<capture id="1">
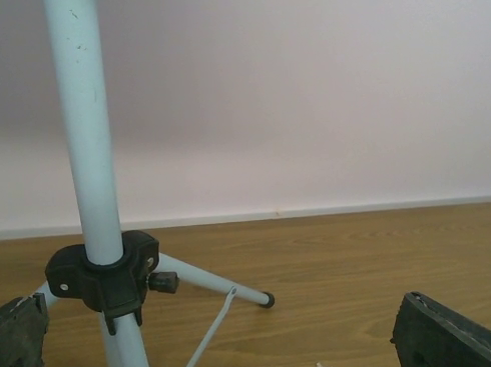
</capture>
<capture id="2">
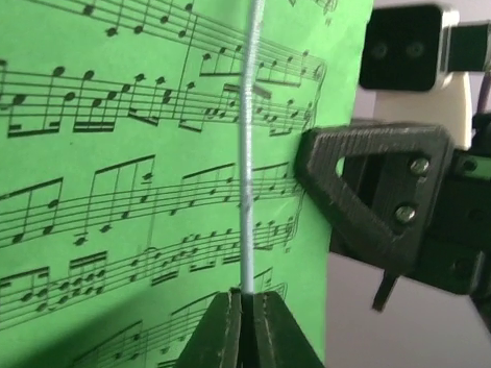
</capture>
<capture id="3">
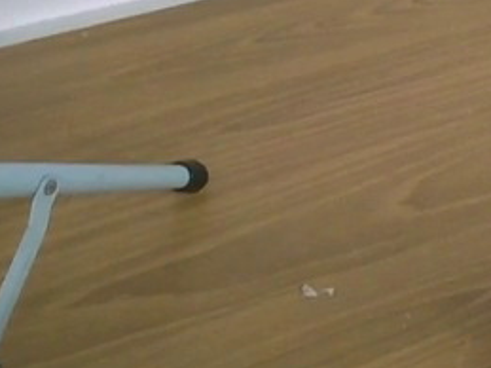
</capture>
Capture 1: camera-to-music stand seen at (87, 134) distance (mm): 159
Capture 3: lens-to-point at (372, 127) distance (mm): 473
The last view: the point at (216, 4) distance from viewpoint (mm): 553
